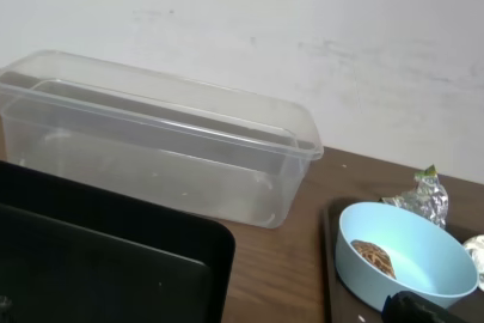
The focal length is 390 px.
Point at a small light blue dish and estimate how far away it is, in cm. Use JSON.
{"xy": [434, 267], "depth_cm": 36.2}
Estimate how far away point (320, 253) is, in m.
0.381
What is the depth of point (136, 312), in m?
0.282
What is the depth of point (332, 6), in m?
0.515
